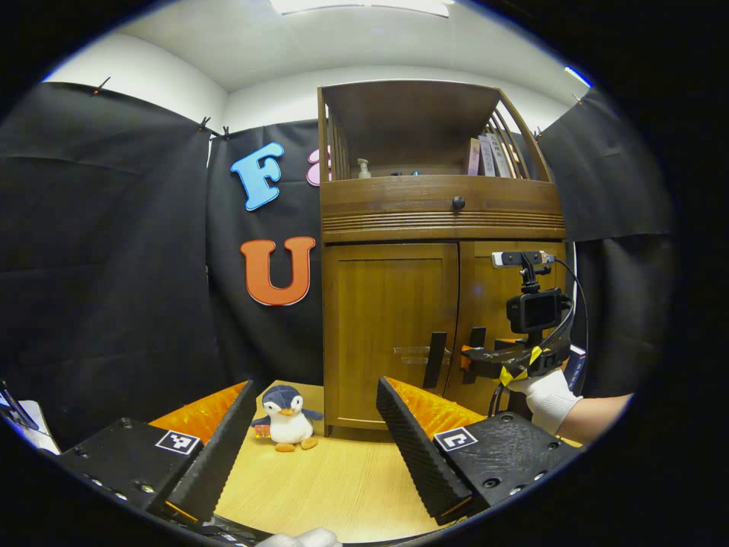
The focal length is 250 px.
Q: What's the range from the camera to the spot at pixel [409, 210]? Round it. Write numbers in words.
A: Forty-five centimetres
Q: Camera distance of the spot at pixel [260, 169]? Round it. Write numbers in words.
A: Eighty-seven centimetres
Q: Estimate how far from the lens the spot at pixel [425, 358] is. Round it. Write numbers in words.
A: Forty-six centimetres
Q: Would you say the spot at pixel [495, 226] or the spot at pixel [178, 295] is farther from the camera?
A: The spot at pixel [178, 295]
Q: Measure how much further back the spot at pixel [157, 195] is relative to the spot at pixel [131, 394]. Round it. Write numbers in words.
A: Eighteen centimetres
